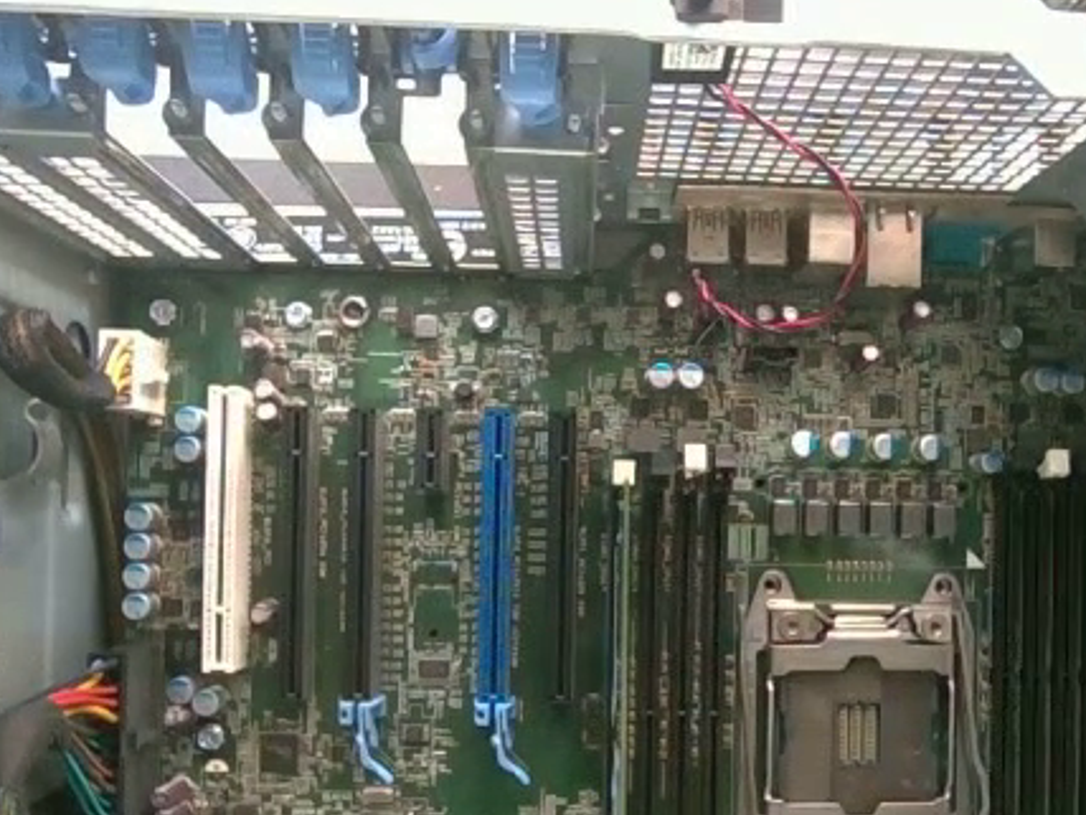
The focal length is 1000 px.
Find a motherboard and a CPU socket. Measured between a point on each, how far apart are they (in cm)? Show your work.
Motherboard: pixel (554, 592), depth: about 31.5 cm
CPU socket: pixel (853, 752), depth: about 32.3 cm
Offset in the image plane: about 11.0 cm
Depth offset = 32.3 - 31.5 = 0.8 cm
Distance = sqrt(offset in the image plane^2 + depth offset^2) = sqrt(11.0^2 + 0.8^2) = 11.0 cm
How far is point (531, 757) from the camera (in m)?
0.320
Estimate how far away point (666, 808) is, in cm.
31.8
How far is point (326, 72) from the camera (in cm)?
19.7
